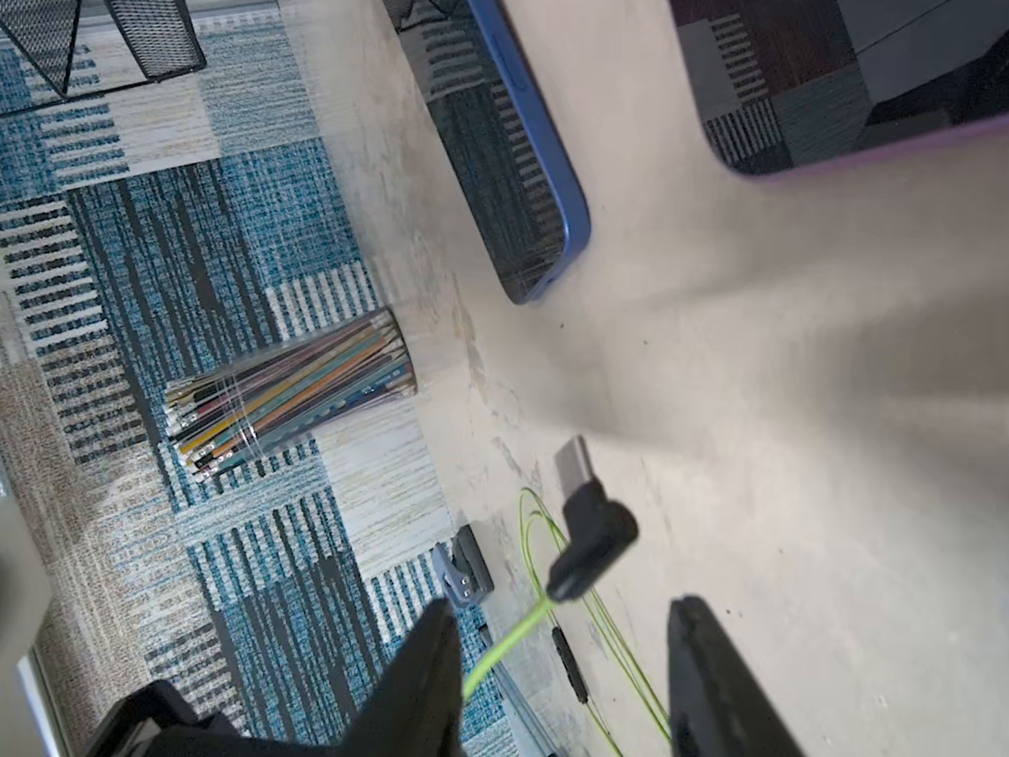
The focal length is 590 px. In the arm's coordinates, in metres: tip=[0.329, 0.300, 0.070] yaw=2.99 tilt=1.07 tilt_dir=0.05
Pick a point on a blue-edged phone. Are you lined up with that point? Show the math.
Blue-edged phone: at (482, 99)
Going straight down, the gripper lands at: (816, 489)
Error right in the image: about -0.132 m
Error up in the image: about 0.035 m
Image right, in the arm's axes = (cos(yaw), sin(yaw)) = (cos(2.99), sin(2.99)) = (-0.989, 0.151)
Image up, in the arm's axes = (-sin(yaw), cos(yaw)) = (-0.151, -0.989)
Move = error right * image right + error up * image up = -0.132 * (-0.989, 0.151) + 0.035 * (-0.151, -0.989) = (0.125, -0.055) m
Goal = tip + move = (0.329, 0.300) + (0.125, -0.055) = (0.454, 0.245) m
Length of the move = sqrt(0.125^2 + (-0.055)^2) = 0.137 m
Lined up (within 0.02 m)? 0.137 >= 0.02, so no
